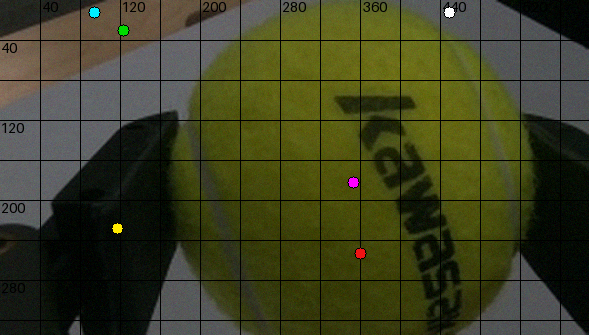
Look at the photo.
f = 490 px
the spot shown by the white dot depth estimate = 48.9 cm
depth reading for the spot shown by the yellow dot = 7.1 cm
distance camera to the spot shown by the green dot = 43.6 cm
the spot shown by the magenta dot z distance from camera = 5.8 cm
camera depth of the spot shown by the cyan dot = 45.0 cm
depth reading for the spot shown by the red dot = 6.0 cm
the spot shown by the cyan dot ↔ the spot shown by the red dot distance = 45.9 cm
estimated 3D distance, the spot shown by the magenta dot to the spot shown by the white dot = 48.3 cm
